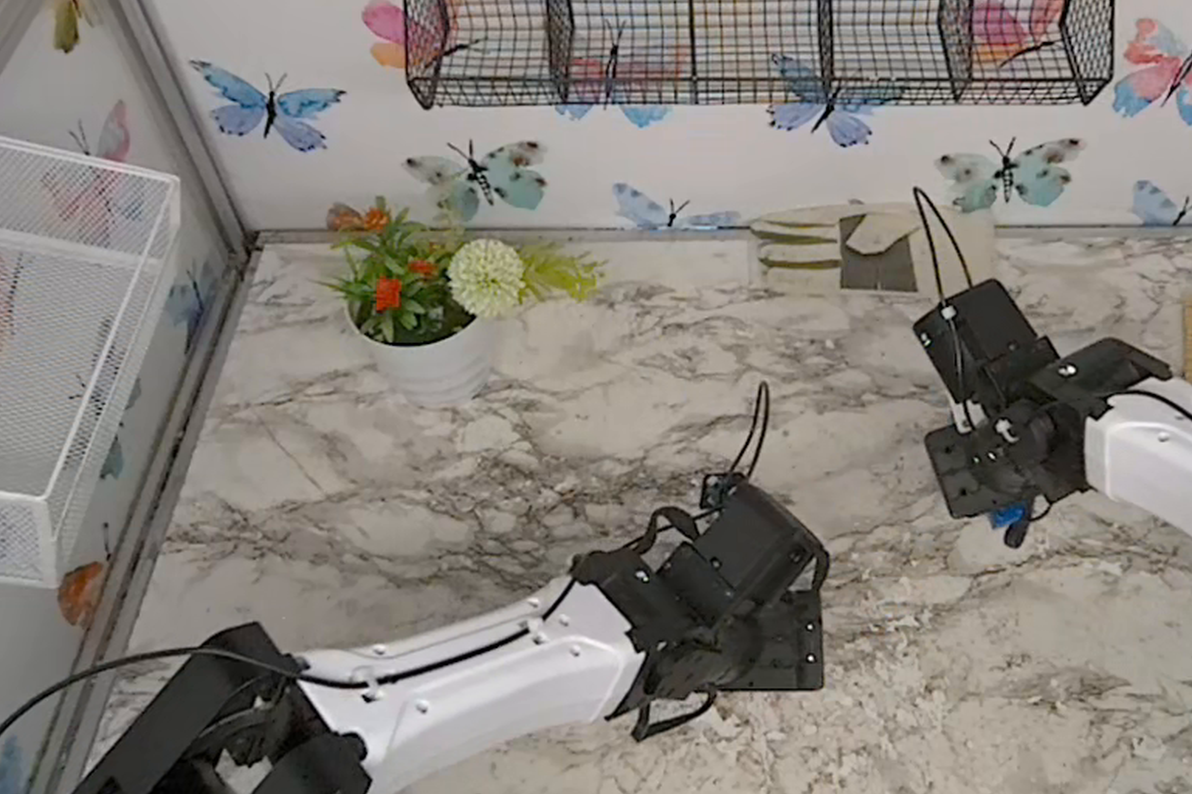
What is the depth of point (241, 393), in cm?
110.8
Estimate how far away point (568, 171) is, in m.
1.218
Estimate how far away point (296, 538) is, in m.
1.009
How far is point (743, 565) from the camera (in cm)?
67.3
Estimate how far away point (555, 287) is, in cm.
102.9
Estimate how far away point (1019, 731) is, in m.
0.901
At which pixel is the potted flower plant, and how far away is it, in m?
(399, 281), 0.977 m
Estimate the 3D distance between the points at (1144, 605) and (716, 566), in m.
0.466
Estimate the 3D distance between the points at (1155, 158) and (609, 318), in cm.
58.1
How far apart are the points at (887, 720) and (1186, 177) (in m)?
0.658
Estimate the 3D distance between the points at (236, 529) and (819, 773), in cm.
54.0
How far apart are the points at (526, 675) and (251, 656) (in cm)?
12.5
